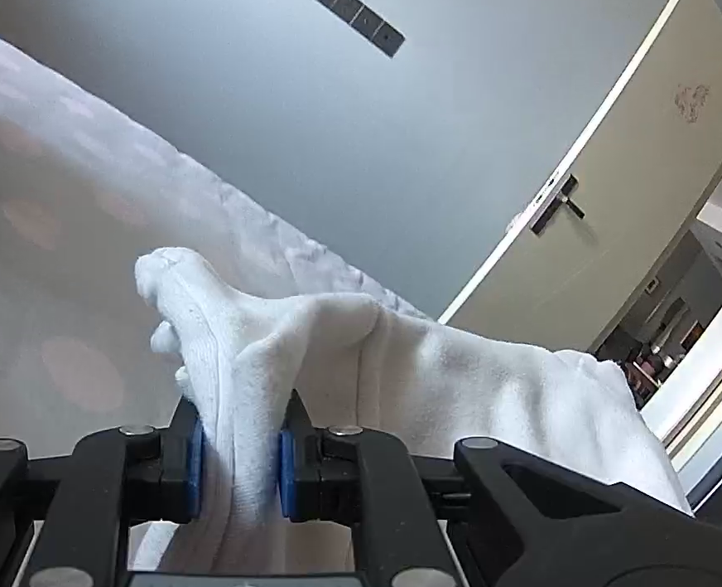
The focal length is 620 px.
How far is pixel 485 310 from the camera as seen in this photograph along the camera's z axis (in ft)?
7.932

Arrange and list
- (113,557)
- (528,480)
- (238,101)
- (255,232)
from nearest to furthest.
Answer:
(113,557) < (528,480) < (255,232) < (238,101)

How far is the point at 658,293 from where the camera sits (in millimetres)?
6296

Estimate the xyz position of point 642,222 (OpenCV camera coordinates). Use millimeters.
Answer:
(1242, -284, 2484)

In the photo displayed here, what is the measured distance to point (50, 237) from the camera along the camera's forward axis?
0.530 meters

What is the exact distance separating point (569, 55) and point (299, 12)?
3.429 feet

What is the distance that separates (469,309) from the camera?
2.397 m

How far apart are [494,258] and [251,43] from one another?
1187mm

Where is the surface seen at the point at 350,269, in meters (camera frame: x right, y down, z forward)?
(-0.023, -0.052, 1.377)

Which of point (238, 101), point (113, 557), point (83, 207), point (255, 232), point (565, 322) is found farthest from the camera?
point (565, 322)

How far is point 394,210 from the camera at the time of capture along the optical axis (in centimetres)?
224.1

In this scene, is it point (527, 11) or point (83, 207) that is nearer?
point (83, 207)

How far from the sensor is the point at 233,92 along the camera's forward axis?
6.332 feet

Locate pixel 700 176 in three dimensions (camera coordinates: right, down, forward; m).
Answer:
(1.585, -0.497, 2.500)

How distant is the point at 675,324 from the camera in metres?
5.756

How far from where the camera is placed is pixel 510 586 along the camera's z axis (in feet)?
0.205

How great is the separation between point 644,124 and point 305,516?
2565 mm

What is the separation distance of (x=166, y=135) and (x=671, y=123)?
2026 mm

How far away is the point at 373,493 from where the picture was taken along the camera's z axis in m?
0.085

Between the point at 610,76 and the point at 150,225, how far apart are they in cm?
211.2

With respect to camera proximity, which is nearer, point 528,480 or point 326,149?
point 528,480

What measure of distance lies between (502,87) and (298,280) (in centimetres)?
149.1
